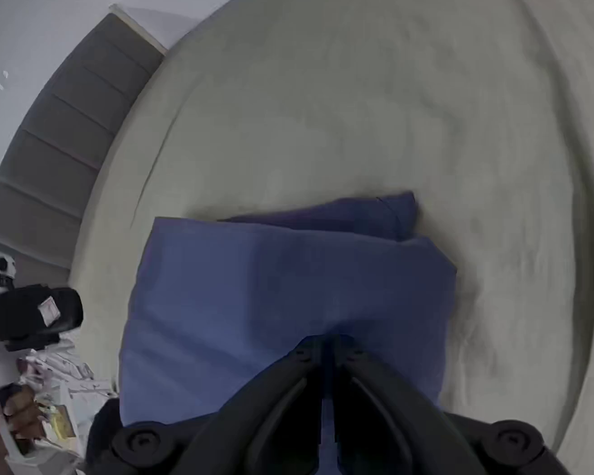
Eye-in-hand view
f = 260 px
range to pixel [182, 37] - 815 mm.
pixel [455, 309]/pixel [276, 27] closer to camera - Pixel [455, 309].
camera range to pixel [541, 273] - 82 mm.
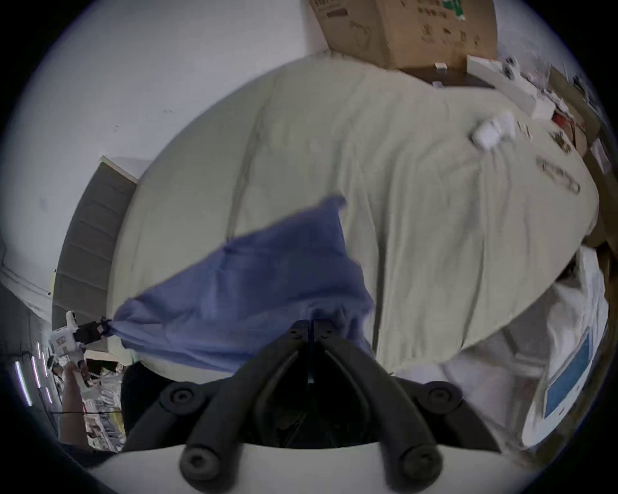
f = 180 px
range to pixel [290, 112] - 343 mm.
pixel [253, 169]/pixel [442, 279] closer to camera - Pixel [442, 279].
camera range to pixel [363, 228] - 196 mm.
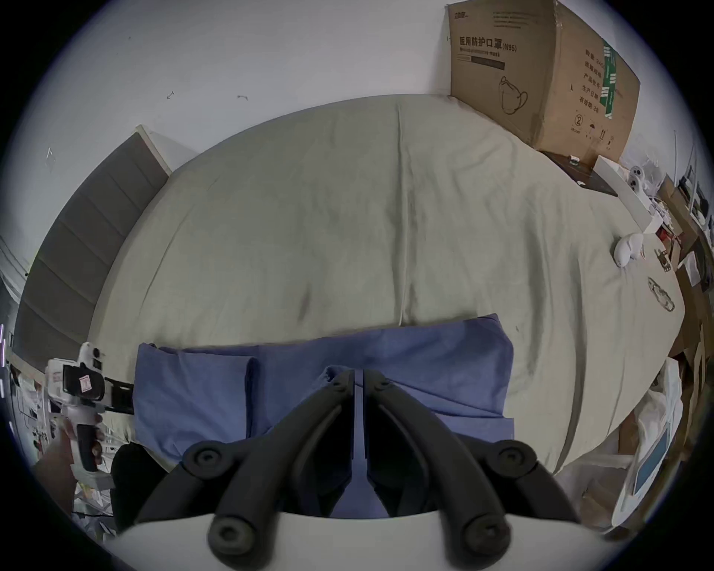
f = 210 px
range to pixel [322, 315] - 211 mm.
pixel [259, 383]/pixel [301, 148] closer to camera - Pixel [259, 383].
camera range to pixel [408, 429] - 56 mm.
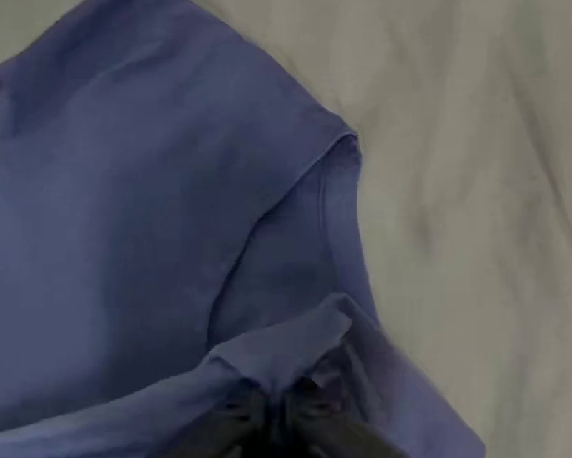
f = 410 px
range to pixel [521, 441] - 119 mm.
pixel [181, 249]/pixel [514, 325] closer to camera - Pixel [514, 325].
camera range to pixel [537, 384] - 123 mm.
